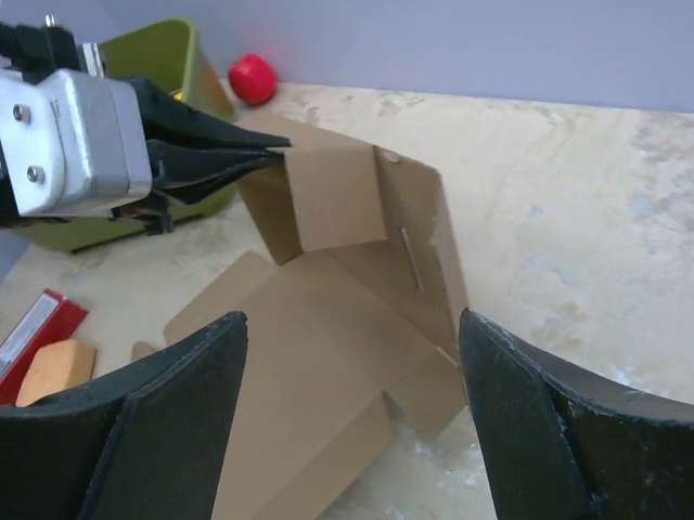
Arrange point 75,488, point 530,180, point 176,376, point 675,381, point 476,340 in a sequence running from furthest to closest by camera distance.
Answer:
point 530,180 → point 675,381 → point 476,340 → point 176,376 → point 75,488

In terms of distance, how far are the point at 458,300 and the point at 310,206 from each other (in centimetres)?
11.5

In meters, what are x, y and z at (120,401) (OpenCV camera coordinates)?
(-0.039, 0.023, 0.071)

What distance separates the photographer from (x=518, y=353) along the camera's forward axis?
9.9cm

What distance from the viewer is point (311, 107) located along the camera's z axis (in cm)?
69.5

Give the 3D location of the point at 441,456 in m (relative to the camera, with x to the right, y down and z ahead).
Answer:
(0.082, 0.181, 0.404)

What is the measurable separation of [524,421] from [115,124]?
155 millimetres

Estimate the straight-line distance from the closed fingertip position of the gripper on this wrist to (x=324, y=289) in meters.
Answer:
0.333

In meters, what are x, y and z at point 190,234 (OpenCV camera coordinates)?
(-0.245, -0.048, 0.631)

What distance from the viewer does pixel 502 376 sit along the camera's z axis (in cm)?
10.3

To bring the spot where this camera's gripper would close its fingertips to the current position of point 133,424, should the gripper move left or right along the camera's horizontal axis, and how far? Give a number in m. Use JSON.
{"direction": "left", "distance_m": 0.037}

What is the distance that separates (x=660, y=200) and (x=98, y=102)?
0.534m

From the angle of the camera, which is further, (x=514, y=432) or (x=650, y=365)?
(x=650, y=365)

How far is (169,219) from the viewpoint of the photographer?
0.905ft

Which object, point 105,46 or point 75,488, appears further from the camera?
point 105,46

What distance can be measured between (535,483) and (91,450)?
8.0 centimetres

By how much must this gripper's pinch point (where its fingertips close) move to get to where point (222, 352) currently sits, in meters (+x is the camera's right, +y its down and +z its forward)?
(-0.036, 0.006, -0.030)

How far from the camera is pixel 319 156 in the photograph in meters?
0.245

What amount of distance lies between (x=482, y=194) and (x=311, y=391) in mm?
312

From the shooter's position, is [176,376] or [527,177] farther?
[527,177]

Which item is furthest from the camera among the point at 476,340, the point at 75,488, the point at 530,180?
the point at 530,180

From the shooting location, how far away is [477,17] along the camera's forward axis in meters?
0.517

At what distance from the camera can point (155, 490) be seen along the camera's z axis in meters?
0.080

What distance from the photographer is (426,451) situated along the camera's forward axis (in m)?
0.410

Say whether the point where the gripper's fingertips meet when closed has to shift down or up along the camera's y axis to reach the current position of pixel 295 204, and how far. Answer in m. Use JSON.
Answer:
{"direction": "up", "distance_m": 0.053}

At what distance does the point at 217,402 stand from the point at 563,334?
400mm

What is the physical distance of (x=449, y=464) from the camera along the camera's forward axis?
40.0 centimetres
